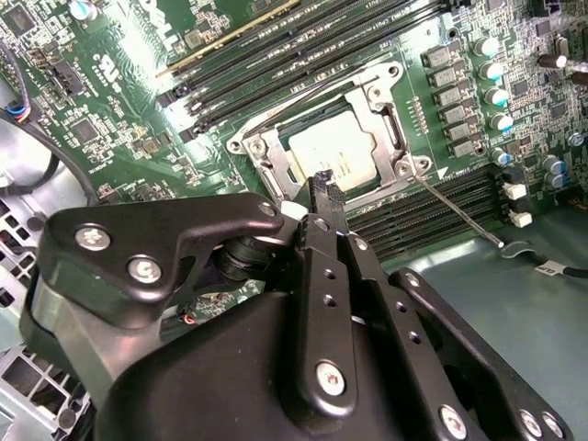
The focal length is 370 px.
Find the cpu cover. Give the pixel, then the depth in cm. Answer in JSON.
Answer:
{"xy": [381, 96], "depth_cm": 18.8}

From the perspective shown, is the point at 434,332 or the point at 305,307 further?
the point at 434,332

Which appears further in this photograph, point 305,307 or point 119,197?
point 119,197

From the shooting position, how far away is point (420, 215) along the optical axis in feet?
0.737

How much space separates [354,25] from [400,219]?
0.113 metres

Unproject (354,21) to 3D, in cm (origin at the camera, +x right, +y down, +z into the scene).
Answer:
(3.0, -9.5, 17.6)

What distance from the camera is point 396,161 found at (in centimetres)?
20.7

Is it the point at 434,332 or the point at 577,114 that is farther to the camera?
the point at 577,114

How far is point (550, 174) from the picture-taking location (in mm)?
209

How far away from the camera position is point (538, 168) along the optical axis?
0.211m

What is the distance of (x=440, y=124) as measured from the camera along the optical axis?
0.200 m

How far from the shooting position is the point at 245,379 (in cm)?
6.4

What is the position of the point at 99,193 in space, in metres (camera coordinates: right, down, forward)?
(-0.120, -0.015, 0.225)

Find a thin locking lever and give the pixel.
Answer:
(459, 209)

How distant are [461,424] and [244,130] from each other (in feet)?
0.561

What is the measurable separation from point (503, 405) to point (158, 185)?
0.656 ft

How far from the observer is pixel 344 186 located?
8.25 inches

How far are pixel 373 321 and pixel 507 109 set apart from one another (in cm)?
16.3

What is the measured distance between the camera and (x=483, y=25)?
177 mm
